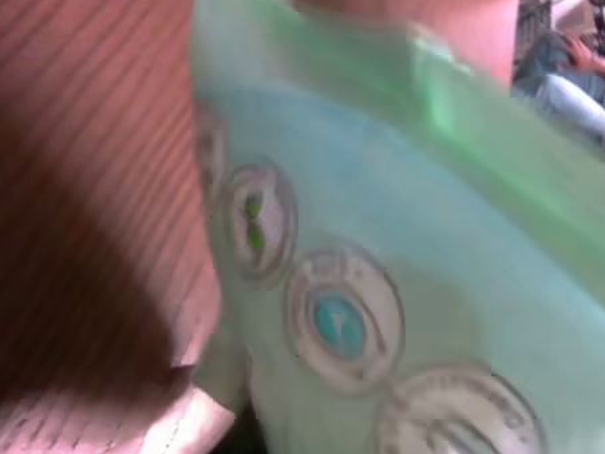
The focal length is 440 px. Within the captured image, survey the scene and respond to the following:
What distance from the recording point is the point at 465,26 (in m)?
0.42

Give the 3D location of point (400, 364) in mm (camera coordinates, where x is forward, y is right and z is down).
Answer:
(55, 13, 18)

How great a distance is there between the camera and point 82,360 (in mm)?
115

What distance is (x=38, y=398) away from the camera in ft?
0.35

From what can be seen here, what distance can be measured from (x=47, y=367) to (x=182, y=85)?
0.307 feet

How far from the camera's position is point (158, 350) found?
0.432ft

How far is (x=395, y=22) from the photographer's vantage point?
0.958ft

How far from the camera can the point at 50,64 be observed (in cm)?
11.5

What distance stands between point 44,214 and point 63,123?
2.5 cm

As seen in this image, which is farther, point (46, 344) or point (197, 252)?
point (197, 252)

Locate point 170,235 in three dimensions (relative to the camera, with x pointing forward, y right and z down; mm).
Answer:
(139, -41, 3)

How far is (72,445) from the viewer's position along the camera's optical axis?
111 millimetres

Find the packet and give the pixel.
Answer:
[454,260]

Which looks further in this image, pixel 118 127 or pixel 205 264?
pixel 205 264

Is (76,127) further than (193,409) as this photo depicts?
No

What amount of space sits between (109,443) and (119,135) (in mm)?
85

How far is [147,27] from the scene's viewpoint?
0.455ft

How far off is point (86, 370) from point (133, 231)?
0.04m
